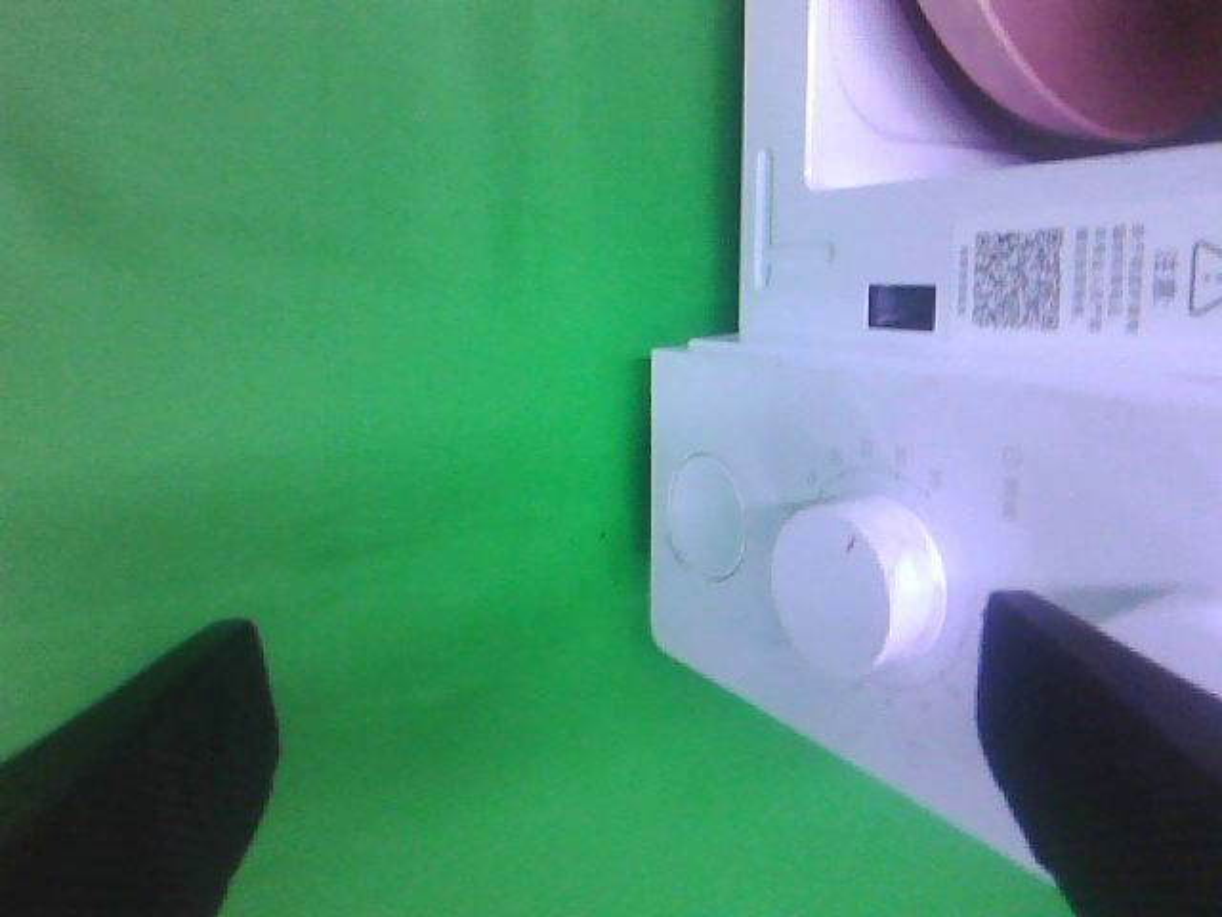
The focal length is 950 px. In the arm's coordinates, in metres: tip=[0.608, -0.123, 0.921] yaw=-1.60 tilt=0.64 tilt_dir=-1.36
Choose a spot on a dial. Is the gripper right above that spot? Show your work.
Dial: pixel (858, 587)
Spot straight below the gripper: (247, 438)
Offset right in the picture ~ 0.085 m
Offset up in the picture ~ -0.019 m
Picture right, in the arm's axes = (cos(yaw), sin(yaw)) = (cos(-1.60), sin(-1.60)) = (-0.029, -1.000)
Picture up, in the arm's axes = (-sin(yaw), cos(yaw)) = (1.000, -0.029)
Move = offset right * picture right + offset up * picture up = 0.085 * (-0.029, -1.000) + (-0.019) * (1.000, -0.029) = (-0.021, -0.084) m
Goal = tip + move = (0.608, -0.123) + (-0.021, -0.084) = (0.587, -0.207) m
Distance to move = sqrt((-0.021)**2 + (-0.084)**2) = 0.087 m
Lined up (within 0.02 m)? 0.087 >= 0.02, so no
